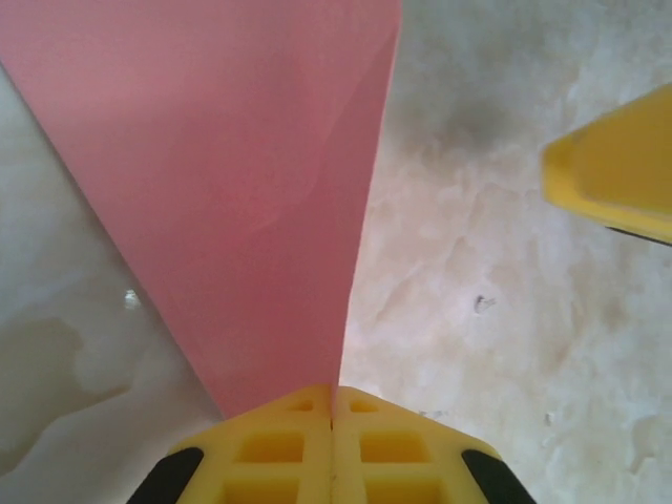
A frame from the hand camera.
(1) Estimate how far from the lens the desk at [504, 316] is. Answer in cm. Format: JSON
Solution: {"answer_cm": 18.4}
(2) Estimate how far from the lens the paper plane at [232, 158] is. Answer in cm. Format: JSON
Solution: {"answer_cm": 12.2}
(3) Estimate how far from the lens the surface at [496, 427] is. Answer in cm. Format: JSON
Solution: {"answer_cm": 17.4}
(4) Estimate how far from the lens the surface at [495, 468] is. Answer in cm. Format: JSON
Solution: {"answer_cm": 5.9}
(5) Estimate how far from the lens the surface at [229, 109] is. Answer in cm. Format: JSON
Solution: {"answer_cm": 12.3}
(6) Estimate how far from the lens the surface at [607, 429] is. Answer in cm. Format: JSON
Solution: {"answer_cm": 22.3}
